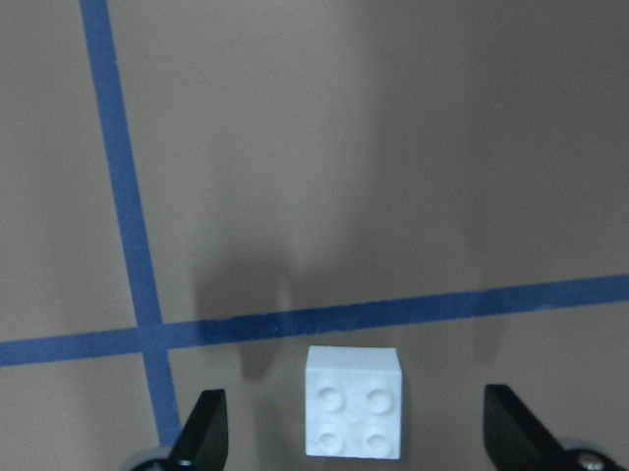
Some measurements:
the surface at (73,291) camera distance (centimeters) = 17.3
the block @ (354,417) distance to camera (centimeters) = 15.2
depth at the surface at (481,441) (centimeters) = 17.3
straight-line distance the surface at (38,136) to the block @ (354,417) (centimeters) = 15.0
distance between the surface at (170,421) and the surface at (126,331) (centimeters) = 4.0
the surface at (56,338) z distance from camera (centimeters) = 17.6
the surface at (126,331) distance to camera (centimeters) = 17.4
range to the surface at (170,421) (centimeters) = 17.8
